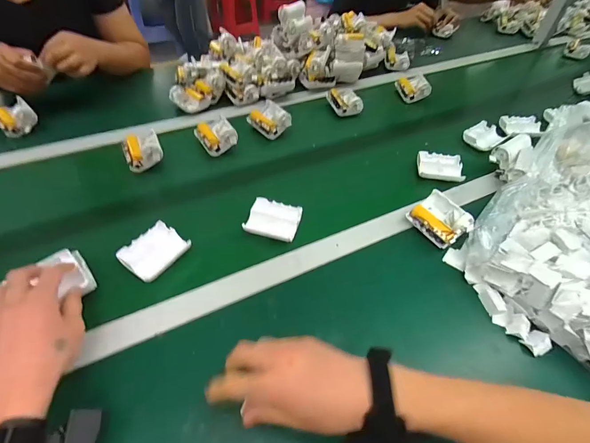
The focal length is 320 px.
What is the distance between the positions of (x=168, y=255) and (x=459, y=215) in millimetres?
441

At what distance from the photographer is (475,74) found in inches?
46.42

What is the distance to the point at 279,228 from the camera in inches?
19.75

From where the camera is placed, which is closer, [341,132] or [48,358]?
[48,358]

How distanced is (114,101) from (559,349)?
1094mm

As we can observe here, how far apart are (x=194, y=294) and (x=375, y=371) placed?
249mm

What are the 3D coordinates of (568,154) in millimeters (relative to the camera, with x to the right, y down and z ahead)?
(494, -122, 586)

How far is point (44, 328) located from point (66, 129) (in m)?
0.725

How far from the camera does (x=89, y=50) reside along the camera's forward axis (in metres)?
0.695

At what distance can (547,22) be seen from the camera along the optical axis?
102.4 centimetres

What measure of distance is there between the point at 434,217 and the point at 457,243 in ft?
0.169

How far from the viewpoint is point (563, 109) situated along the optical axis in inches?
21.94

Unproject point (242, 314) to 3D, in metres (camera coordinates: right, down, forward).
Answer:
(-0.068, 0.120, 0.419)

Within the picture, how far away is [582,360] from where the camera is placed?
15.23 inches

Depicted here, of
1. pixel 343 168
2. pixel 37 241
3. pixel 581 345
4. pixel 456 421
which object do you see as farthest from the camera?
pixel 343 168

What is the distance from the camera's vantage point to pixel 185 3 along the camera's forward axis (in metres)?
1.865

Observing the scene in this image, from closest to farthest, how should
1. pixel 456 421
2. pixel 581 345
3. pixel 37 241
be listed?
1. pixel 456 421
2. pixel 581 345
3. pixel 37 241

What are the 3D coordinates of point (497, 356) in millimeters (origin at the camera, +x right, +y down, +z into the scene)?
(261, 174, 417)

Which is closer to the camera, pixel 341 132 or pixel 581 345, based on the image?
pixel 581 345

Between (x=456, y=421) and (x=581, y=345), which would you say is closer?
(x=456, y=421)

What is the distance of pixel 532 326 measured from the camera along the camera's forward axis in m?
0.423

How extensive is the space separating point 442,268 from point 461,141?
0.342m

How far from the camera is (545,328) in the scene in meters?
0.408
